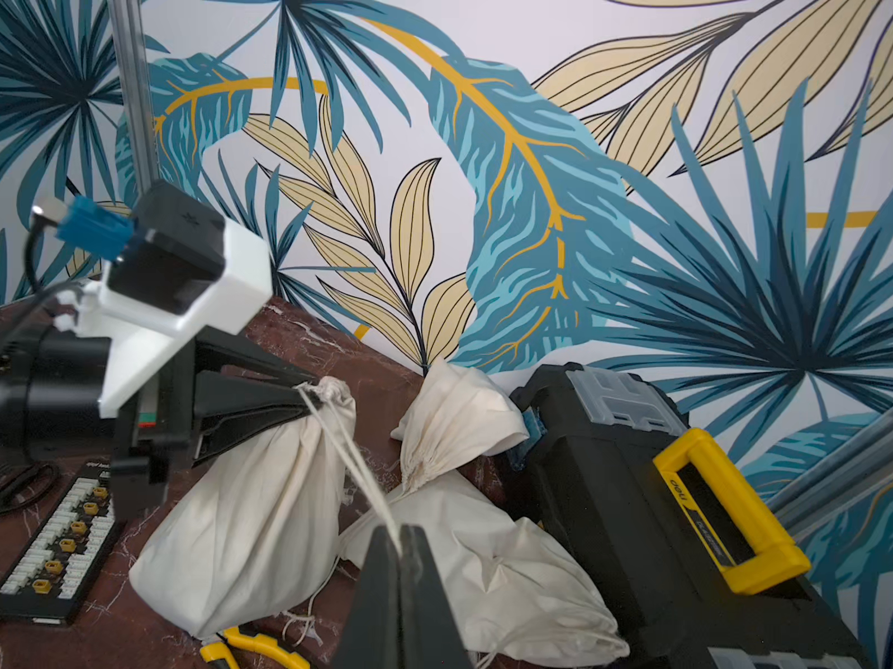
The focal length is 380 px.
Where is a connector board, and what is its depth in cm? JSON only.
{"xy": [55, 552], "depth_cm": 35.8}
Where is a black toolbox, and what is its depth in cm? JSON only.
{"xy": [625, 492], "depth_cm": 36.3}
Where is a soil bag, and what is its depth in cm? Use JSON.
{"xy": [242, 521], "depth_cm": 24.4}
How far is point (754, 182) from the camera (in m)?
0.418
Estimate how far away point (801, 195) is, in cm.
40.6
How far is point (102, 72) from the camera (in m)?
0.644
